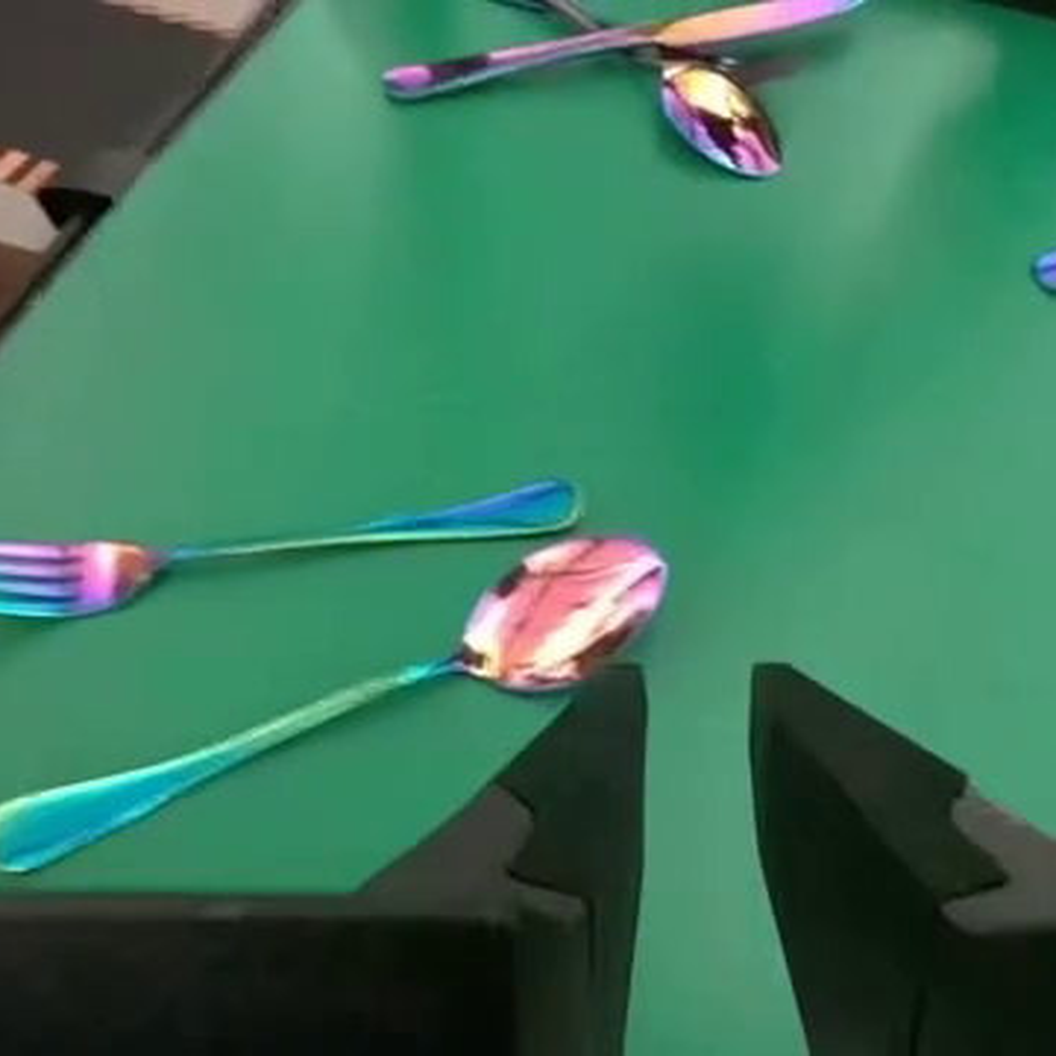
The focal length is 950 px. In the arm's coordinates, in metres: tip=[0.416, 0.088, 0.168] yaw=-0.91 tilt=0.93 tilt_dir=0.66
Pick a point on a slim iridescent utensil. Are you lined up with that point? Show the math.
Slim iridescent utensil: pixel (432, 77)
Going straight down, the gripper lands at: (641, 939)
Error right in the image ≈ -0.087 m
Error up in the image ≈ 0.345 m
Image right, in the arm's axes = (cos(yaw), sin(yaw)) = (cos(-0.91), sin(-0.91)) = (0.614, -0.790)
Image up, in the arm's axes = (-sin(yaw), cos(yaw)) = (0.790, 0.614)
Move = error right * image right + error up * image up = -0.087 * (0.614, -0.790) + 0.345 * (0.790, 0.614) = (0.219, 0.281) m
New position = tip + move = (0.416, 0.088) + (0.219, 0.281) = (0.635, 0.369) m
Distance to move = sqrt(0.219^2 + 0.281^2) = 0.356 m
Lined up (within 0.02 m)? 0.356 >= 0.02, so no
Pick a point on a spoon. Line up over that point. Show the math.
Spoon: pixel (567, 605)
Going straight down, the gripper lands at: (641, 939)
Error right in the image ≈ -0.022 m
Error up in the image ≈ 0.086 m
Image right, in the arm's axes = (cos(yaw), sin(yaw)) = (cos(-0.91), sin(-0.91)) = (0.614, -0.790)
Image up, in the arm's axes = (-sin(yaw), cos(yaw)) = (0.790, 0.614)
Move = error right * image right + error up * image up = -0.022 * (0.614, -0.790) + 0.086 * (0.790, 0.614) = (0.054, 0.070) m
New position = tip + move = (0.416, 0.088) + (0.054, 0.070) = (0.470, 0.158) m
Distance to move = sqrt(0.054^2 + 0.070^2) = 0.088 m
Lined up already (within 0.02 m)? 0.088 >= 0.02, so no
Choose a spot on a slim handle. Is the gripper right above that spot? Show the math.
Slim handle: pixel (48, 822)
Going straight down, the gripper lands at: (641, 939)
Error right in the image ≈ -0.159 m
Error up in the image ≈ 0.026 m
Image right, in the arm's axes = (cos(yaw), sin(yaw)) = (cos(-0.91), sin(-0.91)) = (0.614, -0.790)
Image up, in the arm's axes = (-sin(yaw), cos(yaw)) = (0.790, 0.614)
Move = error right * image right + error up * image up = -0.159 * (0.614, -0.790) + 0.026 * (0.790, 0.614) = (-0.077, 0.142) m
New position = tip + move = (0.416, 0.088) + (-0.077, 0.142) = (0.339, 0.230) m
Distance to move = sqrt((-0.077)^2 + 0.142^2) = 0.162 m
Lined up (within 0.02 m)? 0.162 >= 0.02, so no
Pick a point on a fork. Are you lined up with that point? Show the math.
Fork: pixel (39, 582)
Going straight down, the gripper lands at: (641, 939)
Error right in the image ≈ -0.181 m
Error up in the image ≈ 0.096 m
Image right, in the arm's axes = (cos(yaw), sin(yaw)) = (cos(-0.91), sin(-0.91)) = (0.614, -0.790)
Image up, in the arm's axes = (-sin(yaw), cos(yaw)) = (0.790, 0.614)
Move = error right * image right + error up * image up = -0.181 * (0.614, -0.790) + 0.096 * (0.790, 0.614) = (-0.035, 0.202) m
New position = tip + move = (0.416, 0.088) + (-0.035, 0.202) = (0.381, 0.290) m
Distance to move = sqrt((-0.035)^2 + 0.202^2) = 0.205 m
Lined up (within 0.02 m)? 0.205 >= 0.02, so no
